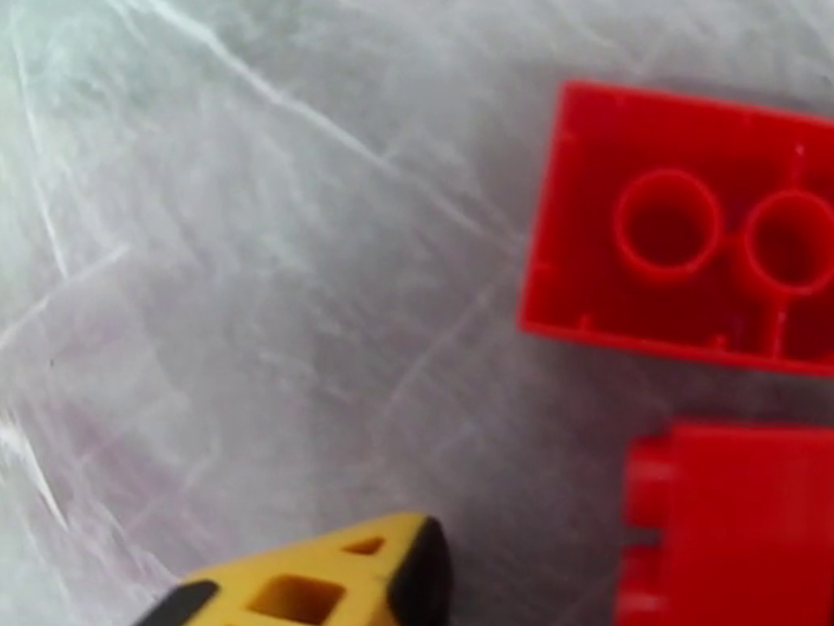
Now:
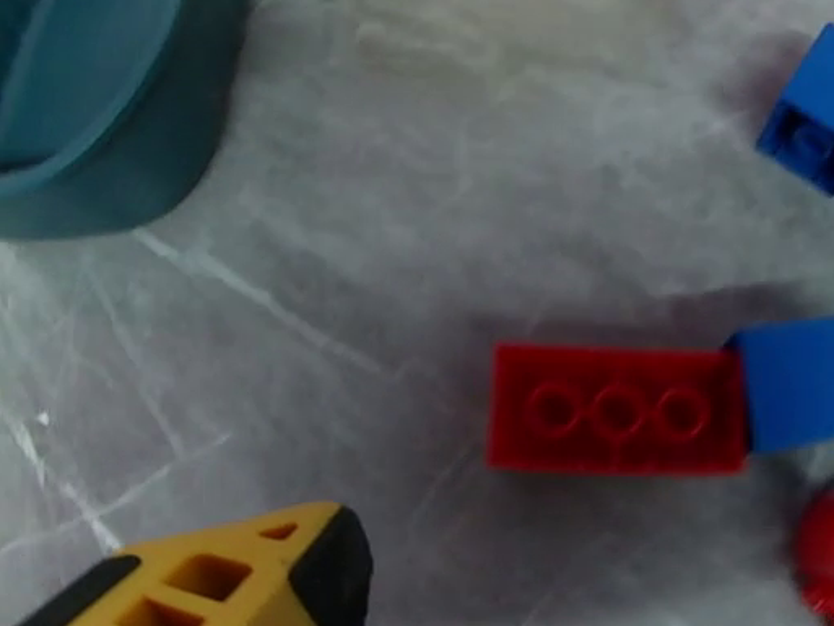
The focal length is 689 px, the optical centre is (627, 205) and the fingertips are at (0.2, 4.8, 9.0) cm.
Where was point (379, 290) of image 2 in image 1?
[379, 15]
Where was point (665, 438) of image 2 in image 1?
out of view
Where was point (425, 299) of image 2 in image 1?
[451, 29]
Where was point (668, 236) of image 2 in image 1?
out of view
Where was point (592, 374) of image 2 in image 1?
[748, 165]
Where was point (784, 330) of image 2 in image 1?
out of view
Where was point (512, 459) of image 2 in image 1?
[576, 320]
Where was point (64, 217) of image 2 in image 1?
out of view
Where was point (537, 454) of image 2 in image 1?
[626, 315]
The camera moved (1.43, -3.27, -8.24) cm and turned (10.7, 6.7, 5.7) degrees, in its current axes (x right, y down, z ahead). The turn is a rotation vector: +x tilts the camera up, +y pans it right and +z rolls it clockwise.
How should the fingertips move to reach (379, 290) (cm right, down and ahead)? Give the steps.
In image 1: (379, 15)
Lens distortion: too large to triangulate
Estimated depth ≈ 19.3 cm
Right of the camera ≈ -7.4 cm
Down from the camera ≈ 2.5 cm
Offset = (right, down, depth) − fingertips = (-7.4, 2.5, 19.3) − (0.2, 4.8, 9.0) = (-7.6, -2.3, 10.3) cm
Would closing now pinch that exact spot? no
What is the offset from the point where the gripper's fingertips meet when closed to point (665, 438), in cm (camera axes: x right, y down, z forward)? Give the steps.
In image 1: out of view, so can't triangulate
Estimated depth ≈ 16.4 cm
Right of the camera ≈ 1.0 cm
Down from the camera ≈ 5.8 cm
Offset = (right, down, depth) − fingertips = (1.0, 5.8, 16.4) − (0.2, 4.8, 9.0) = (0.8, 1.0, 7.4) cm
Would closing now pinch that exact spot? no
